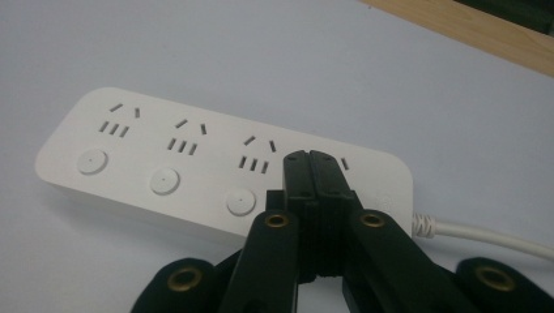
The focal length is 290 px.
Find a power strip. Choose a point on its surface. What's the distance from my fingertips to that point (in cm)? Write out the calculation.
Where the fingertips would meet: at (299, 172), depth ~ 11.2 cm
Power strip: at (143, 153), depth ~ 15.5 cm
Forward = object depth - fingertip depth = 15.5 - 11.2 = 4.3 cm
Right of the fingertips ~ -8.2 cm
Down from the fingertips ~ -0.8 cm
Straight-line distance = sqrt(forward**2 + right**2 + down**2) = sqrt(4.3**2 + (-8.2)**2 + (-0.8)**2) = 9.3 cm
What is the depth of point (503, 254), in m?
0.17
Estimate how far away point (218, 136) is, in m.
0.16
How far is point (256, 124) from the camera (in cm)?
16.8
